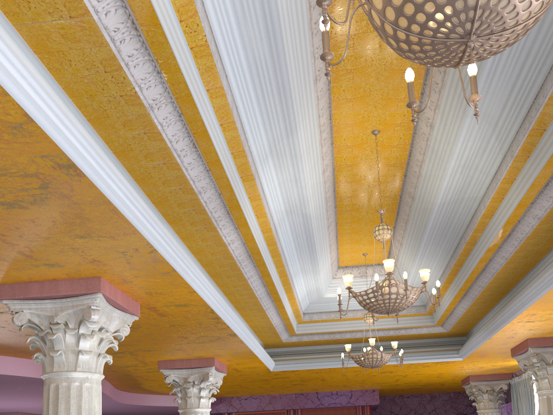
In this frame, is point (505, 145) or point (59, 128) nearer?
point (59, 128)

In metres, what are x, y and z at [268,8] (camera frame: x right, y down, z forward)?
(-0.05, -1.30, 4.33)

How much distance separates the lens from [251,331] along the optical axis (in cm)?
1055

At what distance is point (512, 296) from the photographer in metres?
8.39

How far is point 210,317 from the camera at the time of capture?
23.5 feet

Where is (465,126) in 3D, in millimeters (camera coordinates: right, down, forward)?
(1790, -741, 5695)

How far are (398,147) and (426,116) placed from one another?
83 centimetres

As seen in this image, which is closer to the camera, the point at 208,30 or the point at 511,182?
the point at 208,30

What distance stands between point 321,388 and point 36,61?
12822 millimetres

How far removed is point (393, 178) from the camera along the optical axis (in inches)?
302

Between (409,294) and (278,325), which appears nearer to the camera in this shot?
(409,294)

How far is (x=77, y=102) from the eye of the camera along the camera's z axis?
4053 mm

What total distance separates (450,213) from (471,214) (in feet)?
1.18

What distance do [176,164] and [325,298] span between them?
6739mm

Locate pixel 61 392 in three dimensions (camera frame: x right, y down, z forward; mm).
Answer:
(-2131, 1778, 5382)

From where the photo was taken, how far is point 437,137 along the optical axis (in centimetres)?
625

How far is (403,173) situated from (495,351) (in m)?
4.89

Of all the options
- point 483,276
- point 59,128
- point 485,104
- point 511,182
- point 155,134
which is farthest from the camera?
point 483,276

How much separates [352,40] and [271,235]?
2.51 meters

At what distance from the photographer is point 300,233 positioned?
26.1ft

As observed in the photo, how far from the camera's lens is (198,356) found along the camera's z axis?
9.68m

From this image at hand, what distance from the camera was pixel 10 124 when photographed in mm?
3238

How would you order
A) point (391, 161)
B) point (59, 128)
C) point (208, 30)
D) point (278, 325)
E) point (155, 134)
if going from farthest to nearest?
point (278, 325)
point (391, 161)
point (155, 134)
point (208, 30)
point (59, 128)
